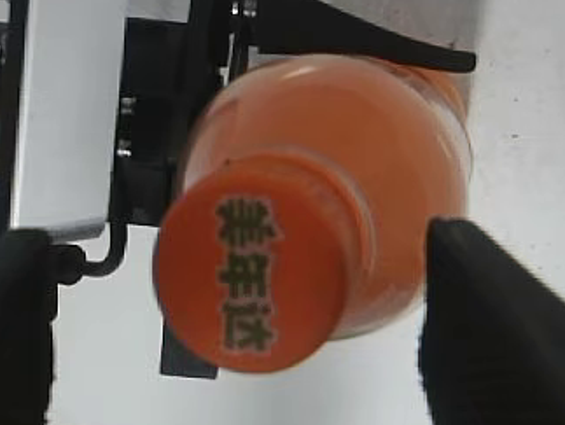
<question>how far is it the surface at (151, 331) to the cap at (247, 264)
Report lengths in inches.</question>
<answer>11.0 inches</answer>
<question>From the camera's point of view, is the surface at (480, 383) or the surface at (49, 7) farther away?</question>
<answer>The surface at (49, 7)</answer>
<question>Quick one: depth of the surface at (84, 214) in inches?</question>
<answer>7.5 inches</answer>
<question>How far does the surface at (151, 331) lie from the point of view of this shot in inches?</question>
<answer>15.5 inches</answer>
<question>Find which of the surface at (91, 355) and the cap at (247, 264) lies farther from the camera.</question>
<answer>The surface at (91, 355)</answer>
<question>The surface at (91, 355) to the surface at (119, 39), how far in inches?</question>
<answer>9.7 inches</answer>
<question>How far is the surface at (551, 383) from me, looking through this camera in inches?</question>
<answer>3.3 inches</answer>
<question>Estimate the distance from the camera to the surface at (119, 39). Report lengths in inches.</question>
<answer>7.3 inches</answer>
